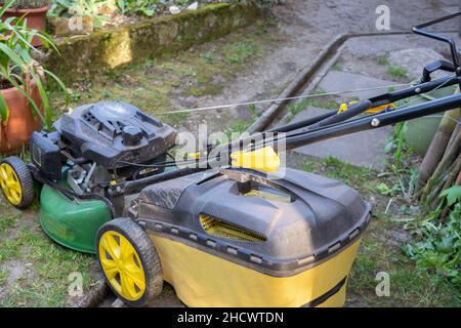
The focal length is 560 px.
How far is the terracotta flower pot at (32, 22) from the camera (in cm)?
416.0
